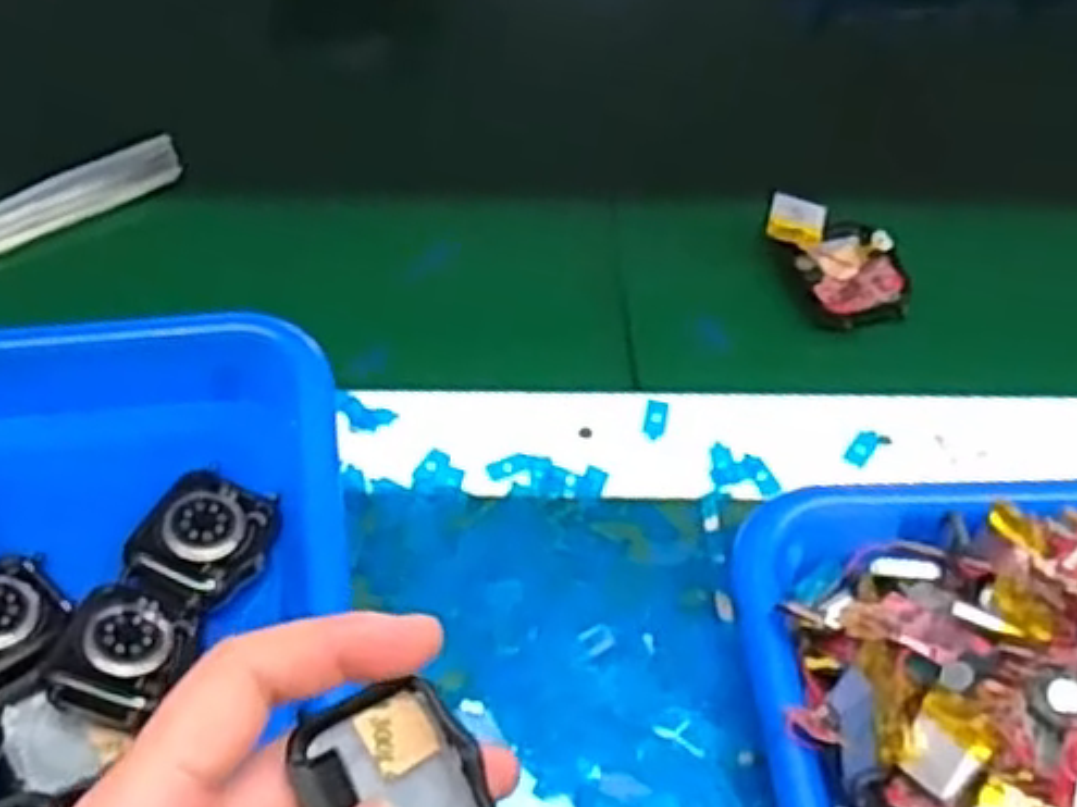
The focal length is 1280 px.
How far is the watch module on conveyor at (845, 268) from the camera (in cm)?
46.7
